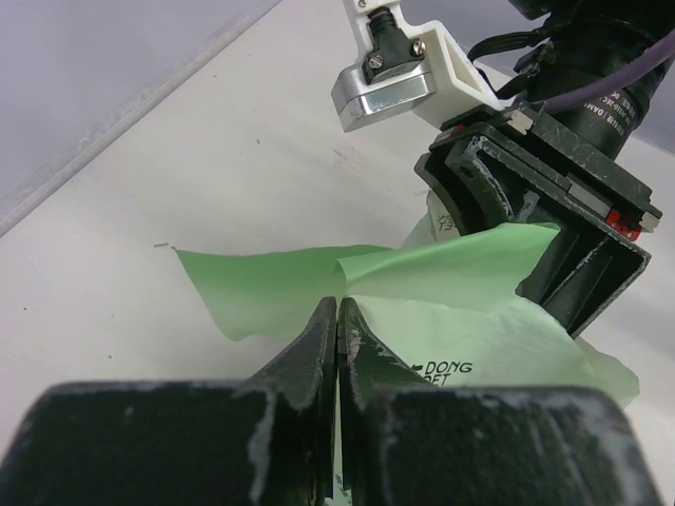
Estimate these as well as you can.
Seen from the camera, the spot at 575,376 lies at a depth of 0.197 metres.
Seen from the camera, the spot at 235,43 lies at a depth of 0.581 metres.
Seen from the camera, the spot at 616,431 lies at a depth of 0.031 metres.
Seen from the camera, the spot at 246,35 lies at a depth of 0.591 metres.
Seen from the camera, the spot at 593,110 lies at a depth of 0.180 metres.
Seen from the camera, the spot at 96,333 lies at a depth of 0.391 metres.
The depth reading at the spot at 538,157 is 0.178 metres.
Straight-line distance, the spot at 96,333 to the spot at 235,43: 0.428 metres.
